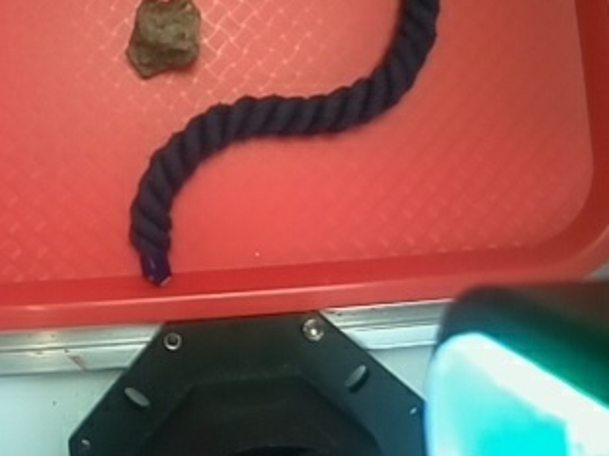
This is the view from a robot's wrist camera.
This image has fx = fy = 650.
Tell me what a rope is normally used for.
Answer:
Tying, pulling or securing things
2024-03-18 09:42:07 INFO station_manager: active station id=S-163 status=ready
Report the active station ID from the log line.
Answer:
S-163
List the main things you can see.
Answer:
A rope, a rock, a red tray and black gripper parts
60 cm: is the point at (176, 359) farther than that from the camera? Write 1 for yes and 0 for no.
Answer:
0
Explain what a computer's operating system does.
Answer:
It manages the computer's hardware and lets other programs run on it.
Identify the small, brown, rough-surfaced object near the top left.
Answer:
It looks like a small rock.
